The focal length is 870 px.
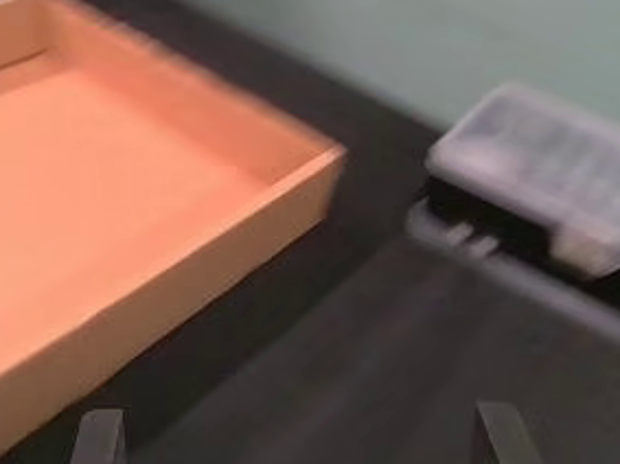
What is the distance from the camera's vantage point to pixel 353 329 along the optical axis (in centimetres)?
36.1

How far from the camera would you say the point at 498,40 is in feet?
2.435

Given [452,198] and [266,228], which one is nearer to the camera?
[266,228]

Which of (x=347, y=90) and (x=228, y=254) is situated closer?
(x=228, y=254)

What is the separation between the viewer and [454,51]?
30.29 inches

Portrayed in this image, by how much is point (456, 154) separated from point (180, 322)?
143 millimetres

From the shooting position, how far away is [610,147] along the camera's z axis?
419 mm

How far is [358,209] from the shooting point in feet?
1.397

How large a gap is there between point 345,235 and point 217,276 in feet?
0.269

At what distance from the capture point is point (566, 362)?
374mm

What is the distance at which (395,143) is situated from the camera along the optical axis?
47.8 cm

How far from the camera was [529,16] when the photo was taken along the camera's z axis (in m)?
0.717

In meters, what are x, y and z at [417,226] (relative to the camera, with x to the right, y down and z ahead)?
(0.050, -0.003, 0.415)

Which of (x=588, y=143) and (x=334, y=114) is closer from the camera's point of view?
(x=588, y=143)

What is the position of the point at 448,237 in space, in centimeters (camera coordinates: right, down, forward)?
(6.3, 0.2, 40.6)

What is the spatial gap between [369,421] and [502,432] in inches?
6.72

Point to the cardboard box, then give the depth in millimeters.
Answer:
(152, 296), 307 millimeters

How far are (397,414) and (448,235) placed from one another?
0.103 metres
